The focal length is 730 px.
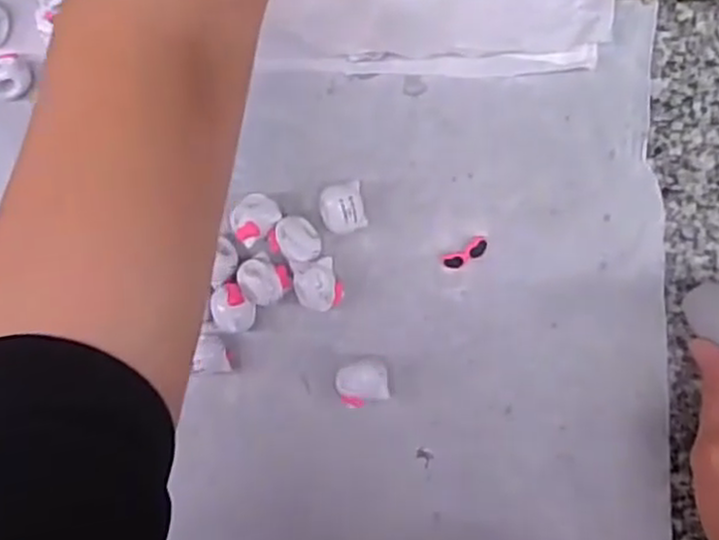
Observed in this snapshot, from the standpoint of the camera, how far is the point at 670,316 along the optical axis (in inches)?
13.65

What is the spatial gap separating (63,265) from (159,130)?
0.049 m

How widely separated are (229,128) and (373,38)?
13.1 cm

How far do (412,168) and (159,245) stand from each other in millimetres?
183

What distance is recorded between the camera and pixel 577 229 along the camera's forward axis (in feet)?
1.164

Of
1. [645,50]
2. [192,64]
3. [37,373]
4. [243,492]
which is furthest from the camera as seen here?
[243,492]

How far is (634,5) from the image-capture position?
0.356 meters

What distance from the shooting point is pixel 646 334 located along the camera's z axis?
0.348 meters

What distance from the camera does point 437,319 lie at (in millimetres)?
368

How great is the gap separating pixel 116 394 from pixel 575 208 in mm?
238

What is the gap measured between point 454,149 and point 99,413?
0.228 m

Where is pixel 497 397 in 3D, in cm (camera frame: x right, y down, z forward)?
(6.9, 6.4, 36.0)

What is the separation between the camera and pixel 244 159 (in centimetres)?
38.3

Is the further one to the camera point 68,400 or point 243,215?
point 243,215

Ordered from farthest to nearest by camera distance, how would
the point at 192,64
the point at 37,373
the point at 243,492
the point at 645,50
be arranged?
the point at 243,492 > the point at 645,50 > the point at 192,64 > the point at 37,373

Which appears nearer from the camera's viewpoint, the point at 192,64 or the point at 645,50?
the point at 192,64

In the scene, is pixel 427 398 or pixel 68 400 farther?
pixel 427 398

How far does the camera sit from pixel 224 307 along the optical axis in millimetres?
373

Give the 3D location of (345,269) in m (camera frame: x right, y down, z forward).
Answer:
(-0.007, 0.000, 0.381)

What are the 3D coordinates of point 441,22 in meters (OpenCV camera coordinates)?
(0.040, -0.121, 0.355)

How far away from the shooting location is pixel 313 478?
0.380 metres

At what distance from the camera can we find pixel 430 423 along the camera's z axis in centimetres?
36.6

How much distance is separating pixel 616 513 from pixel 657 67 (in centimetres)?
21.8
